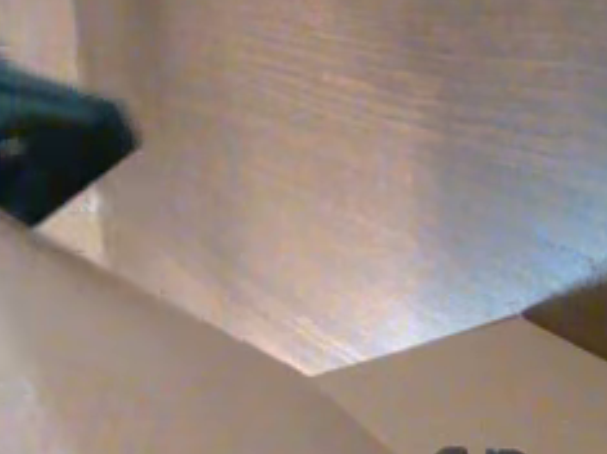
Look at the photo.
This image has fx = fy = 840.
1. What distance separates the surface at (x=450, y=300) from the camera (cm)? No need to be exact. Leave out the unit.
39
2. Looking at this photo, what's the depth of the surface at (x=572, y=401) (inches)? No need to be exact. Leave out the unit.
11
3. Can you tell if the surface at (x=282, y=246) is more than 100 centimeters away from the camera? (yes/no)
No.
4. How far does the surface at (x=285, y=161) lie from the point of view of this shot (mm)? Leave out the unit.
534
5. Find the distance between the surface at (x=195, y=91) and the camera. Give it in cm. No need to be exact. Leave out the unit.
67
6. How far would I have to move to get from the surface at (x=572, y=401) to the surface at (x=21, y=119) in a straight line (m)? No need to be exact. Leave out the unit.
0.19
